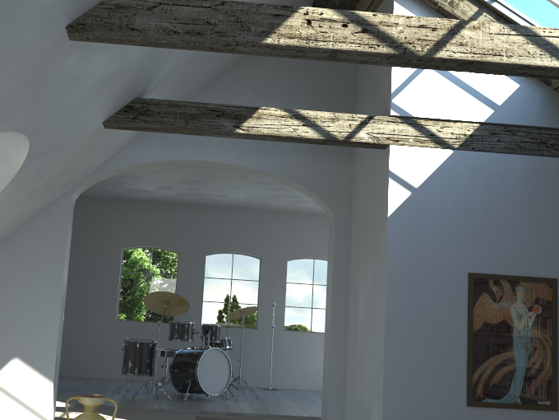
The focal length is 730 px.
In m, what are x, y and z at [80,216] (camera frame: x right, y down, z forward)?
(-3.31, 0.10, 11.95)

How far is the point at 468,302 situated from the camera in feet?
19.6

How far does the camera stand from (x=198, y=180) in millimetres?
10031

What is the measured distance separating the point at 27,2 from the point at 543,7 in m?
4.24

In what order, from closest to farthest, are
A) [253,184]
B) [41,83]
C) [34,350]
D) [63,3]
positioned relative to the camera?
1. [63,3]
2. [41,83]
3. [34,350]
4. [253,184]

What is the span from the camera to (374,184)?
647cm

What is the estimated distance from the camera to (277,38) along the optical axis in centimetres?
400

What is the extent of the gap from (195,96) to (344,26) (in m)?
3.36

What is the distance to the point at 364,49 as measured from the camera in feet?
13.3

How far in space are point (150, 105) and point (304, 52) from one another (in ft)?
6.97

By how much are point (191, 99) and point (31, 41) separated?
352cm

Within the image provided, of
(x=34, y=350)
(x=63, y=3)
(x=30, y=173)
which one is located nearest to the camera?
(x=63, y=3)

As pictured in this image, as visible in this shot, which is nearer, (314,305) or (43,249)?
(43,249)

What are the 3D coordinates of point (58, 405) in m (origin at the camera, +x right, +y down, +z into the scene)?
(-2.56, 2.27, 8.31)

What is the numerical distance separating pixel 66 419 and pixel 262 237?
5.58m

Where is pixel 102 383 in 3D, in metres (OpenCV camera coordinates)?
(-2.68, 2.62, 10.85)

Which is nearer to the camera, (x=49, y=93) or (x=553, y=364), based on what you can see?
(x=49, y=93)

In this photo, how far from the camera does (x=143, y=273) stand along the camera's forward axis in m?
12.0

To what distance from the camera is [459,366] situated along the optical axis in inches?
232

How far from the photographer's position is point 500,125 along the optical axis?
20.5 ft

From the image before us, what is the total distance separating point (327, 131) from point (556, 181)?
1948 mm

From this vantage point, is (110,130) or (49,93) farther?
(110,130)

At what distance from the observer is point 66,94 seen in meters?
4.69
